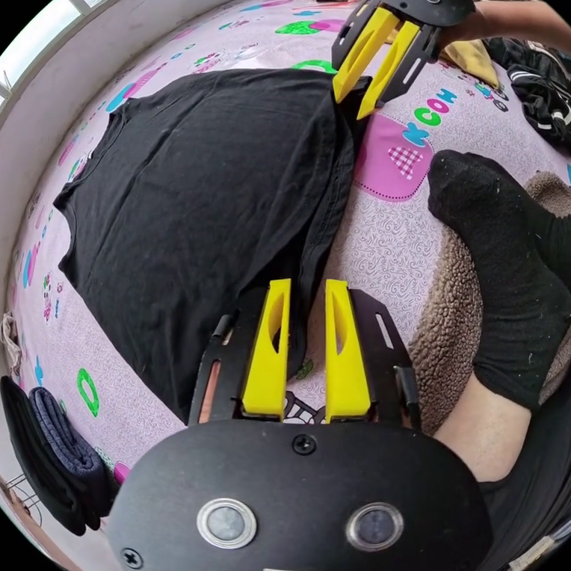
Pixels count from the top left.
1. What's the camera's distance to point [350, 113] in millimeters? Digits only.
230
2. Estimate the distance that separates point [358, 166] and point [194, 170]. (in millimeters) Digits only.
229
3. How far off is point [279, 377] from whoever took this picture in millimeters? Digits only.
72
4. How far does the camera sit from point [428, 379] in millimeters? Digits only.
156
